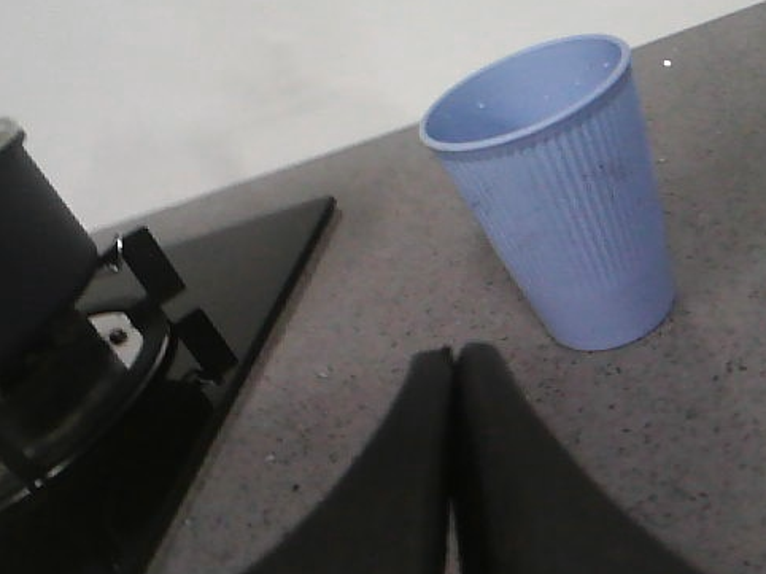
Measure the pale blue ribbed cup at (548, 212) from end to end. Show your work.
Actual span: about 12.1 cm
Opposite edges: (517, 52), (575, 347)
Apparent span = sqrt((575 - 517)^2 + (347 - 52)^2) = 301 px
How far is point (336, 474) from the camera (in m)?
0.311
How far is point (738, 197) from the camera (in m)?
0.358
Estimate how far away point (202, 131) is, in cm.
66.4
